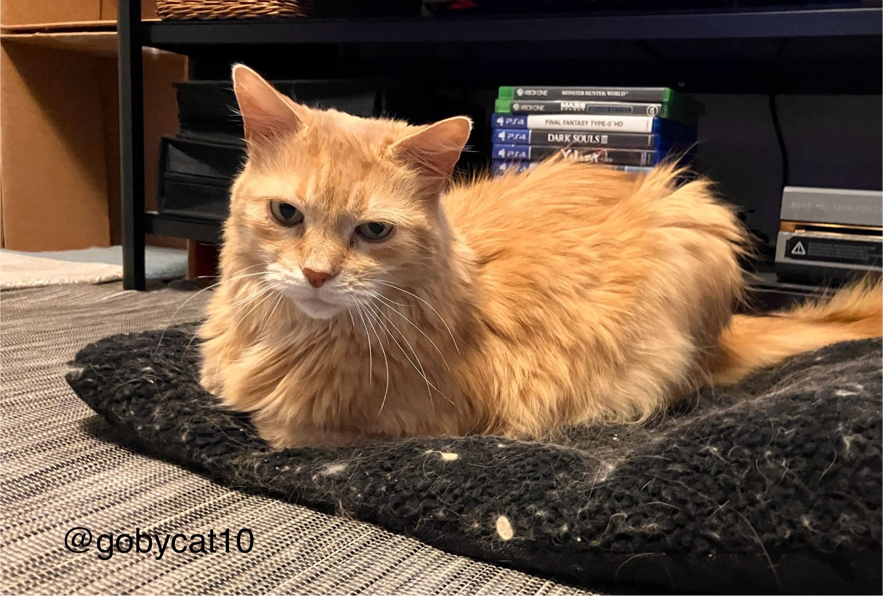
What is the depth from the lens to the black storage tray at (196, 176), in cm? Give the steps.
Edges: (203, 135), (202, 217)
Actual span parallel to the image plane: about 9.1 cm
Apparent span = sqrt((203 - 202)^2 + (217 - 135)^2) = 82 px
Focal length: about 1100 px
Distance = focal length * actual span / apparent span = 1100 * 9.1 / 82 = 122.1 cm
